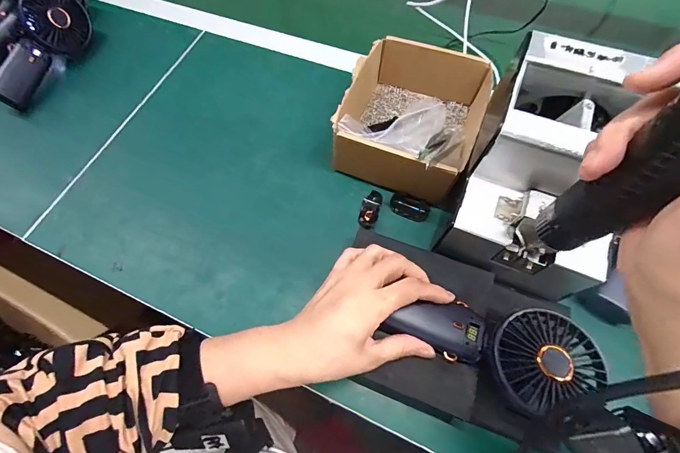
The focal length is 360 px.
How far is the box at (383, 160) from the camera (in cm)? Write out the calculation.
Edge pixels: (433, 46), (384, 187)
Real size ≈ 18.2 cm
Apparent size = √((433 - 384)² + (187 - 46)²) = 149 px
Distance from the camera = focal length · real size / apparent size = 360 · 18.2 / 149 = 44.0 cm
